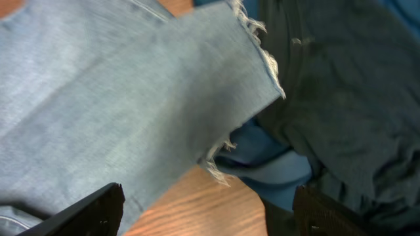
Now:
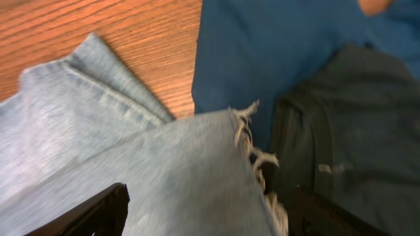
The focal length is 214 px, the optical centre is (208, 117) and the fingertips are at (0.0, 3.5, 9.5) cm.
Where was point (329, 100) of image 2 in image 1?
out of view
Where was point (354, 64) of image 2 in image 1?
out of view
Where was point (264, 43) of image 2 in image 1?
out of view
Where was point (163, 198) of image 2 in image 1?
[178, 82]
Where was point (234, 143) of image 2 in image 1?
[233, 18]
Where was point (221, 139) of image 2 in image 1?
[222, 18]
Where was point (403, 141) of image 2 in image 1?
[348, 16]
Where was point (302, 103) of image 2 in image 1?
out of view
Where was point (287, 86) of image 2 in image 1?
out of view
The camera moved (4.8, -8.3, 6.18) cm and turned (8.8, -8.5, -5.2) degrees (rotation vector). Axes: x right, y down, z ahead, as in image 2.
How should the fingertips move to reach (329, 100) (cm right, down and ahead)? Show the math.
Same point in image 1: out of view, so can't triangulate
Depth ≈ 16.6 cm
Right of the camera = (x - centre x) × depth / focal length = (329 - 208) × 16.6 / 214 = 9.4 cm
Down from the camera = (y - centre y) × depth / focal length = (100 - 117) × 16.6 / 214 = -1.3 cm
From the fingertips = (right, down, depth) - fingertips = (9.4, -1.3, 16.6) - (0.0, 3.5, 9.5) = (9.4, -4.8, 7.1) cm
Between the fingers? no
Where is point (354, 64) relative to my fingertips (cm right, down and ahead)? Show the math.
Same point in image 1: out of view, so can't triangulate
Depth ≈ 15.3 cm
Right of the camera ≈ 10.6 cm
Down from the camera ≈ -3.8 cm
From the fingertips = (right, down, depth) - fingertips = (10.6, -3.8, 15.3) - (0.0, 3.5, 9.5) = (10.6, -7.3, 5.8) cm
Between the fingers? no
